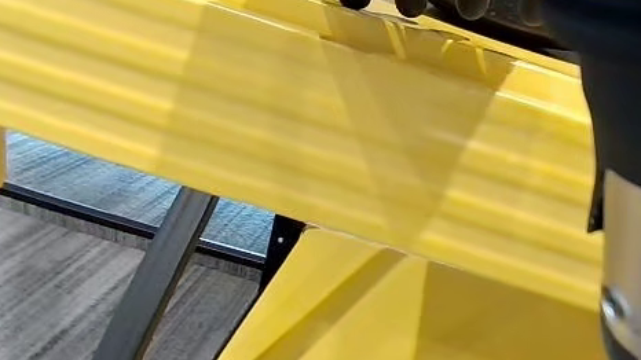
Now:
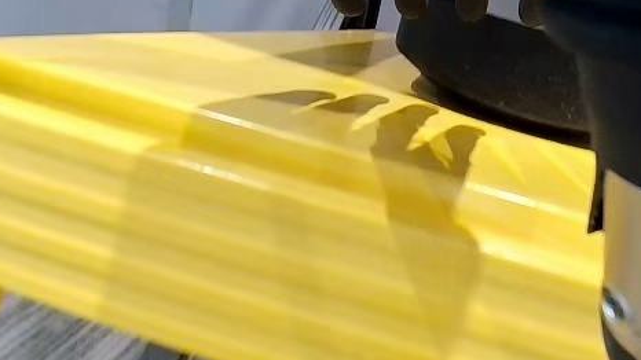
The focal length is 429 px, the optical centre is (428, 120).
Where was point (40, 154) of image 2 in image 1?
out of view
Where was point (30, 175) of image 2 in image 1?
[51, 15]
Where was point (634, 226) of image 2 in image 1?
on the gripper
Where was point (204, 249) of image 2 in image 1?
[217, 87]
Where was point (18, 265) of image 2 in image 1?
[38, 106]
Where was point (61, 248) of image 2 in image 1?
[80, 87]
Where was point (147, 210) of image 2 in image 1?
[164, 50]
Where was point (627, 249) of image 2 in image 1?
on the gripper
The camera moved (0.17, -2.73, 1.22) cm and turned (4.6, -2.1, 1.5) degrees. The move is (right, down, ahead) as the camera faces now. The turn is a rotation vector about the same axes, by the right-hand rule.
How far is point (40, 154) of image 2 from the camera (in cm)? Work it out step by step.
In image 1: out of view, so can't triangulate
Depth ≈ 9.7 cm
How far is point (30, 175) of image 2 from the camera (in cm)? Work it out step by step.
In image 1: (51, 15)
Lens distortion: small
With the camera's turn undone = (51, 15) rotated by (-4.6, 2.1, -1.5) degrees = (81, 63)
Disparity in y = 63 − 175 = -112 px
Pixels from centre = 63 − 120 = -57 px
Depth = (focal length × move down − pixels from centre × move ahead) / disparity = (429 × (-2.73) − (-57) × 1.22) / (-112) = (-1171.17 − (-69.54)) / (-112) = -1101.63 / (-112) = 9.8 cm
